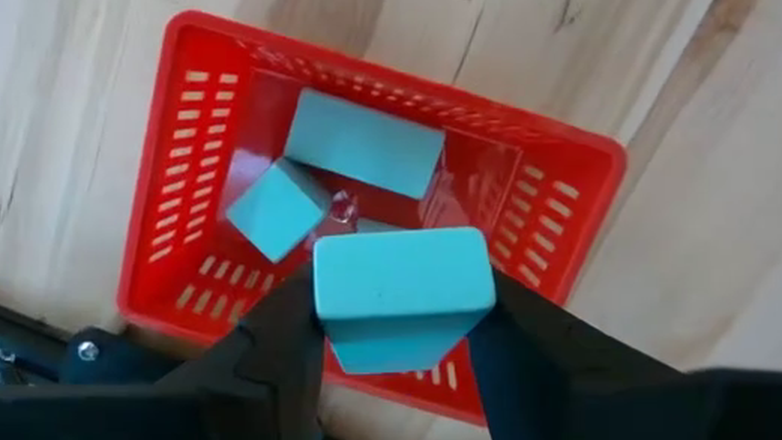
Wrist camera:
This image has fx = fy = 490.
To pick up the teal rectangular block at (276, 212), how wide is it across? About 3.5cm
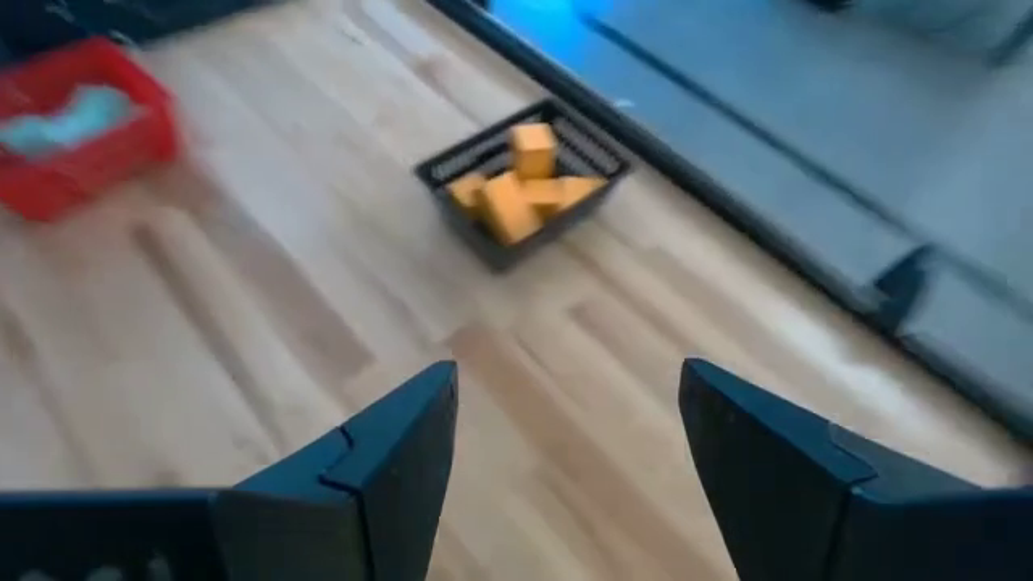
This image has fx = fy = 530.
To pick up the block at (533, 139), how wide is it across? About 3.7cm
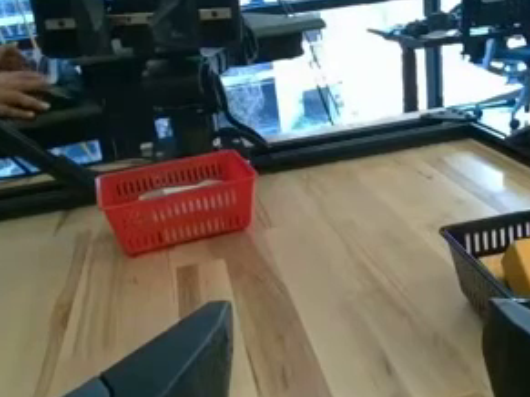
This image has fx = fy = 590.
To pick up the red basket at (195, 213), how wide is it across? About 14.2cm
